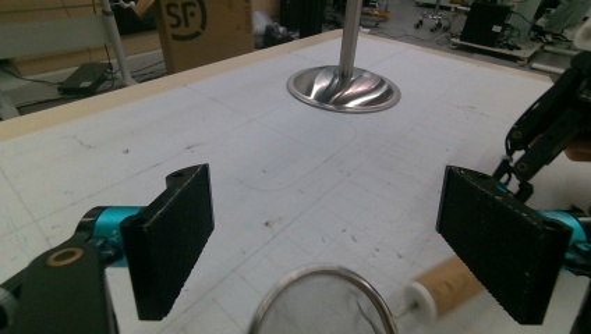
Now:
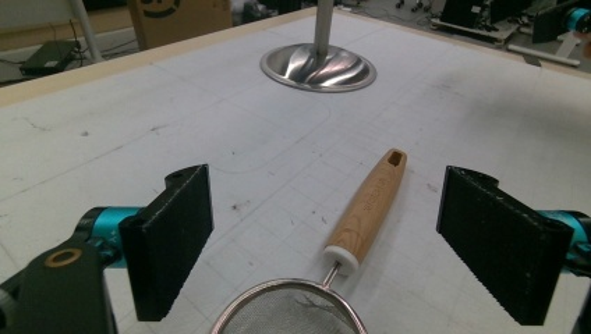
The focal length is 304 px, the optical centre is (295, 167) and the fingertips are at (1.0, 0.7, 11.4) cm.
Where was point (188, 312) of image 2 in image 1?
[226, 324]
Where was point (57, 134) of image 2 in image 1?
[102, 151]
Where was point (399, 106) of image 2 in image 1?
[424, 127]
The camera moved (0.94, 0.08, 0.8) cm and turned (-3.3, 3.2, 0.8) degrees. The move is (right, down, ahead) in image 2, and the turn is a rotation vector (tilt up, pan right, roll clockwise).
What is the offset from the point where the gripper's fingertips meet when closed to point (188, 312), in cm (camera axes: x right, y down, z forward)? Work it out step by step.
In image 1: (226, 324)
Lens distortion: small
Without the rotation = (226, 324) rotated by (3.3, -3.2, -0.8) degrees = (212, 305)
Shift in x = 212 - 188 = 24 px
Pixels from centre = 212 - 295 = -83 px
Depth = (focal length * move right - pixels from centre * move ahead) / shift = (304 * 0.94 - (-83) * 0.8) / 24 = (285.76 - (-66.4)) / 24 = 352.16 / 24 = 14.7 cm
Right of the camera = (x - centre x) * depth / focal length = (188 - 295) * 14.7 / 304 = -5.2 cm
Down from the camera = (y - centre y) * depth / focal length = (312 - 167) * 14.7 / 304 = 7.0 cm
From the fingertips = (right, down, depth) - fingertips = (-5.2, 7.0, 14.7) - (1.0, 0.7, 11.4) = (-6.2, 6.3, 3.3) cm
Would the fingertips close on that exact spot? no
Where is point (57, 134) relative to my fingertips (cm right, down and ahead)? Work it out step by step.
In image 1: (102, 151)
Lens distortion: small
Without the rotation = (102, 151) rotated by (3.3, -3.2, -0.8) degrees = (76, 135)
Shift in x = 76 - 57 = 19 px
Pixels from centre = 76 - 295 = -219 px
Depth = (focal length * move right - pixels from centre * move ahead) / shift = (304 * 0.94 - (-219) * 0.8) / 19 = (285.76 - (-175.2)) / 19 = 460.96 / 19 = 24.3 cm
Right of the camera: about -19.3 cm
Down from the camera: about -2.7 cm
From the fingertips = (right, down, depth) - fingertips = (-19.3, -2.7, 24.3) - (1.0, 0.7, 11.4) = (-20.3, -3.4, 12.9) cm
Would the fingertips close on that exact spot? no
